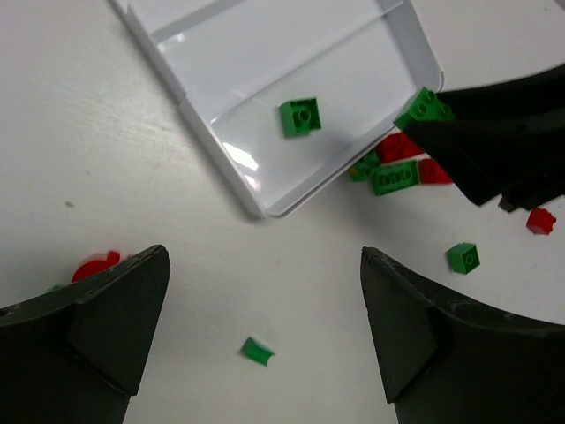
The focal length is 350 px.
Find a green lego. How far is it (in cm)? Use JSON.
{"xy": [298, 114], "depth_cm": 33.6}
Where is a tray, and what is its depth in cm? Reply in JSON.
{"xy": [232, 59], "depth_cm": 32.8}
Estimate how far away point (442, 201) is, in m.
0.460
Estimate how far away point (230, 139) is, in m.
0.332
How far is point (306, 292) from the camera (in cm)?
38.4
